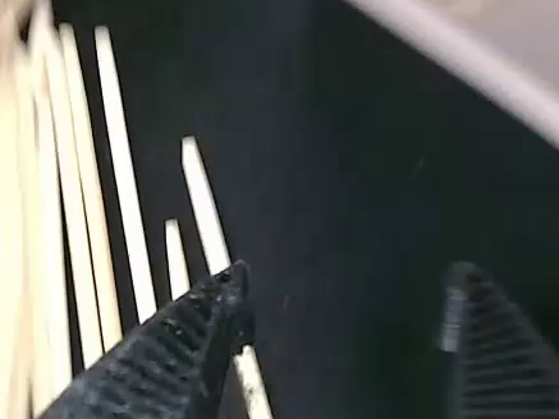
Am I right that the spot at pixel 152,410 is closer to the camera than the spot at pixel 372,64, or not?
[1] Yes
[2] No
1
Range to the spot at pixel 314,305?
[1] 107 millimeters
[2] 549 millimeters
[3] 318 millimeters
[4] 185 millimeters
4
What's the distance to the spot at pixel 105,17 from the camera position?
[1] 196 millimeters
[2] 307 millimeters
1
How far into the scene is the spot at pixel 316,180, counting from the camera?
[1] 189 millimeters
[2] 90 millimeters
1
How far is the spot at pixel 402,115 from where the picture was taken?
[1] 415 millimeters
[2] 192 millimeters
2
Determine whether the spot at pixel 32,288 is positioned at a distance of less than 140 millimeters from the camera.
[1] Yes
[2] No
2
